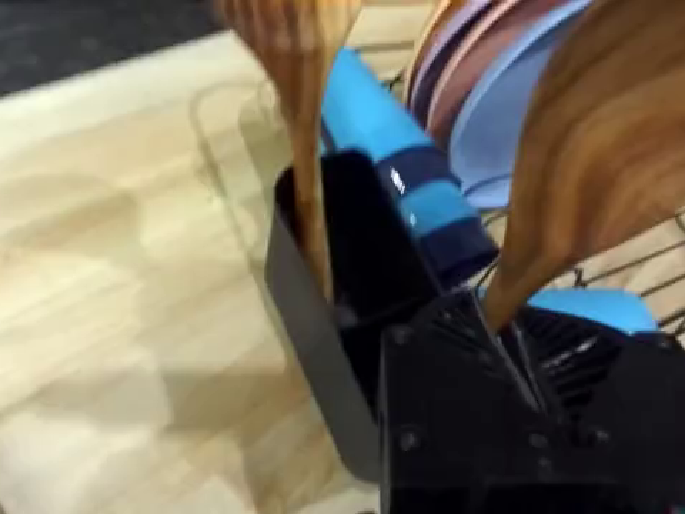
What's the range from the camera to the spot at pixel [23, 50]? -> Along the camera's viewing axis, the spot at pixel [23, 50] is 52.0 inches out.
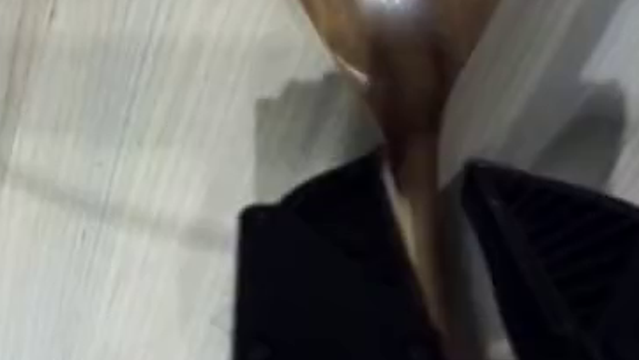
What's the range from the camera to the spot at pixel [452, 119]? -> Along the camera's viewing axis, the spot at pixel [452, 119] is 7.9 inches out.
